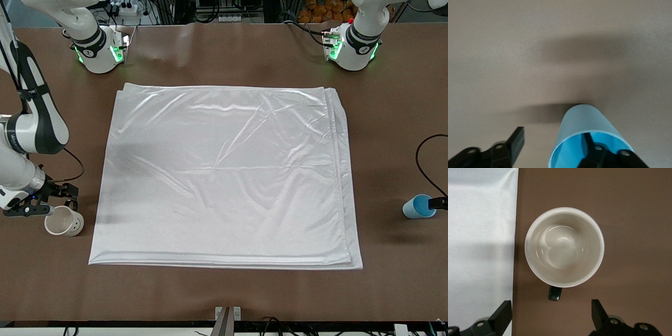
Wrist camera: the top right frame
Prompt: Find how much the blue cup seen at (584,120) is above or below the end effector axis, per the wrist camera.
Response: 3.3cm up

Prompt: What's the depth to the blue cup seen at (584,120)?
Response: 12.6cm

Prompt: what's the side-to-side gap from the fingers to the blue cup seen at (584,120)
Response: 3.2cm right

